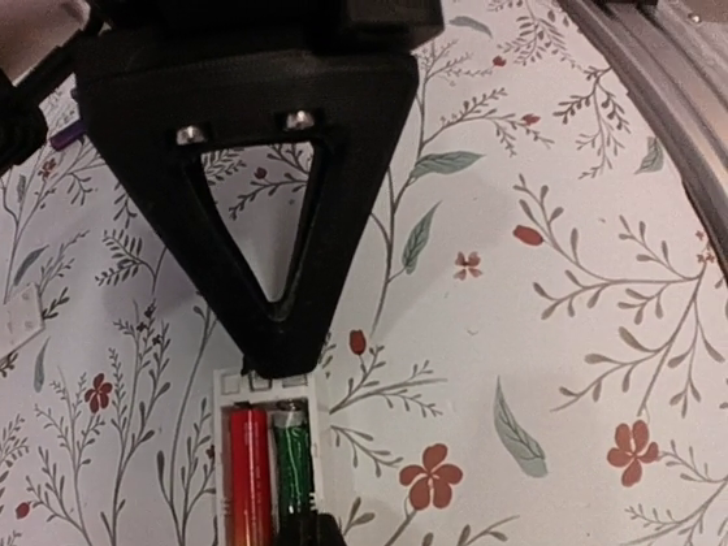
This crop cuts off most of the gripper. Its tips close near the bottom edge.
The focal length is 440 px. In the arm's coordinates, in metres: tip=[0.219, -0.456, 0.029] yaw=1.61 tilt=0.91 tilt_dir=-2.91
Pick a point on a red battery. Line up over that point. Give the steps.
Red battery: at (250, 421)
Going straight down, the gripper lands at: (332, 524)
Offset right in the image ≈ -0.017 m
Offset up in the image ≈ 0.028 m
Image right, in the arm's axes = (cos(yaw), sin(yaw)) = (cos(1.61), sin(1.61)) = (-0.039, 0.999)
Image up, in the arm's axes = (-sin(yaw), cos(yaw)) = (-0.999, -0.039)
Move = offset right × image right + offset up × image up = -0.017 × (-0.039, 0.999) + 0.028 × (-0.999, -0.039) = (-0.027, -0.018) m
Goal = tip + move = (0.219, -0.456) + (-0.027, -0.018) = (0.192, -0.474) m
Distance to move = √((-0.027)² + (-0.018)²) = 0.032 m
Lined up already (within 0.02 m)? 0.032 ≥ 0.02, so no
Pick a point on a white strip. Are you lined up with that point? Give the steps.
White strip: at (16, 324)
Going straight down, the gripper lands at: (332, 524)
Offset right in the image ≈ -0.150 m
Offset up in the image ≈ 0.076 m
Image right, in the arm's axes = (cos(yaw), sin(yaw)) = (cos(1.61), sin(1.61)) = (-0.039, 0.999)
Image up, in the arm's axes = (-sin(yaw), cos(yaw)) = (-0.999, -0.039)
Move = offset right × image right + offset up × image up = -0.150 × (-0.039, 0.999) + 0.076 × (-0.999, -0.039) = (-0.070, -0.153) m
Goal = tip + move = (0.219, -0.456) + (-0.070, -0.153) = (0.149, -0.609) m
Distance to move = √((-0.070)² + (-0.153)²) = 0.168 m
Lined up (within 0.02 m)? 0.168 ≥ 0.02, so no
